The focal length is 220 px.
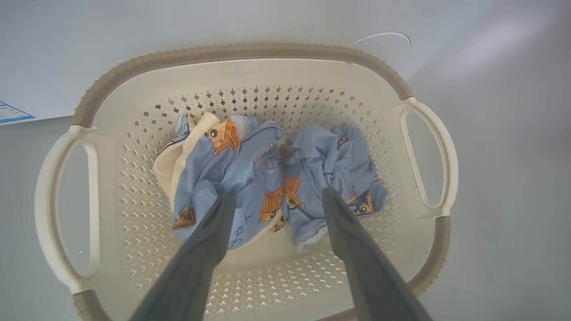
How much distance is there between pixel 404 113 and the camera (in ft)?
0.71

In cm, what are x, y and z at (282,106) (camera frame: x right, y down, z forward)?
(-0.5, -7.9, 26.4)

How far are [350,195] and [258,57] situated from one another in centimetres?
16.4

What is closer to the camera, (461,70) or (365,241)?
(365,241)

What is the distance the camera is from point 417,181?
0.21m

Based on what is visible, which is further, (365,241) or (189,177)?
(189,177)

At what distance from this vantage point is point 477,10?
0.727 feet

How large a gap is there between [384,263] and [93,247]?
197 mm

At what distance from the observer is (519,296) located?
1.092ft

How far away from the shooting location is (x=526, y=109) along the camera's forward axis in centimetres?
41.0

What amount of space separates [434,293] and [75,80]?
0.52m

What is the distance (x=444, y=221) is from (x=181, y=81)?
26.6 centimetres

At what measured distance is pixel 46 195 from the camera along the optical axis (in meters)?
0.14

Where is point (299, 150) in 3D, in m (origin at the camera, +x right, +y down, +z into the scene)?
(0.015, -0.024, 0.245)

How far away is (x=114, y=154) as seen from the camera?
7.53 inches

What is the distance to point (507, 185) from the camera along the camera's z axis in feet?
1.21

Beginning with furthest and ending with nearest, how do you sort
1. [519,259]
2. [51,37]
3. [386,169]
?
1. [519,259]
2. [386,169]
3. [51,37]

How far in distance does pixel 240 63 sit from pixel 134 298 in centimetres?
21.9

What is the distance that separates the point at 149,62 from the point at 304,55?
0.14m

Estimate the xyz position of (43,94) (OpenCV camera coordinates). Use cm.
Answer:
(-25.4, -8.2, 21.5)

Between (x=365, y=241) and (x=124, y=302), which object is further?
(x=124, y=302)

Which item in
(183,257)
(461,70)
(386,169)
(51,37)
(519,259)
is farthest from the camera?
(461,70)

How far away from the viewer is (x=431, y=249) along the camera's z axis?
0.19m
